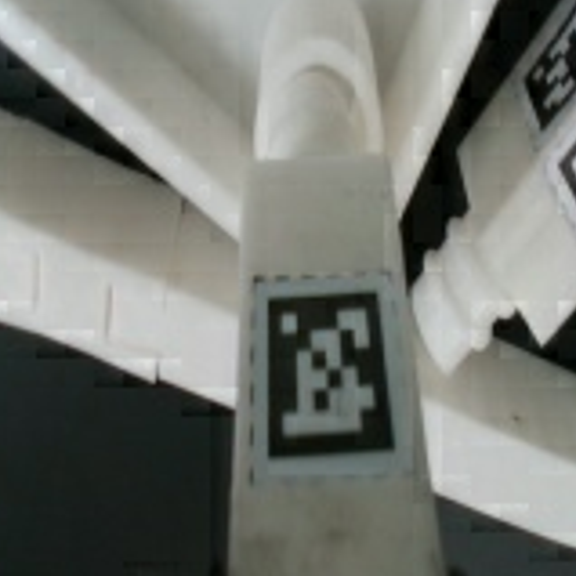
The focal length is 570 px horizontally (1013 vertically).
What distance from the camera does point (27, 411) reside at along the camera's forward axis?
0.223 metres

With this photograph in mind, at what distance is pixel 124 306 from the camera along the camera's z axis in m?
0.169

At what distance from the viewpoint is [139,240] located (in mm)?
173

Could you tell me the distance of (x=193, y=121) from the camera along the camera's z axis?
0.541 ft

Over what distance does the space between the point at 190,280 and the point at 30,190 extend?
0.047 metres

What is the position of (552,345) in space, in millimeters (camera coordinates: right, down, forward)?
(95, 12, 204)

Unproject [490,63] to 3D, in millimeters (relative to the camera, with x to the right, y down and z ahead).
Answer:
(61, -38, 173)

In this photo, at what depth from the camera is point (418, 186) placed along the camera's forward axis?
0.187m

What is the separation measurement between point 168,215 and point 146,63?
0.029 m

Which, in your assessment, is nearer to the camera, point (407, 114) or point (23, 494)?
point (407, 114)

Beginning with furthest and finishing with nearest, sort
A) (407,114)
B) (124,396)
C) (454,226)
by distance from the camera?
(124,396)
(454,226)
(407,114)

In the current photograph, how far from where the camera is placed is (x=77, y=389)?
219 millimetres

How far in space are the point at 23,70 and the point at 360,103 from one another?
0.105 metres

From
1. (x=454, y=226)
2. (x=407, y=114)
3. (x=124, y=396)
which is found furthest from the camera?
(x=124, y=396)

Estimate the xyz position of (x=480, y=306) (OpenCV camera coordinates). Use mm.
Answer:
(58, 3, 172)

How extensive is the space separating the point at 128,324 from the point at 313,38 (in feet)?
0.239

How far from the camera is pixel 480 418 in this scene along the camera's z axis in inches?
7.12

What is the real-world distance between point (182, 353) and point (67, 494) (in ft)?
0.310

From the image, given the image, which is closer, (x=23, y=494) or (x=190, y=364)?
(x=190, y=364)

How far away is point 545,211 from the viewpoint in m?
0.155

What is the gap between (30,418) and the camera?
8.83 inches

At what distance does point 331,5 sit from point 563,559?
0.572ft

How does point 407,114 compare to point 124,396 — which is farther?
point 124,396
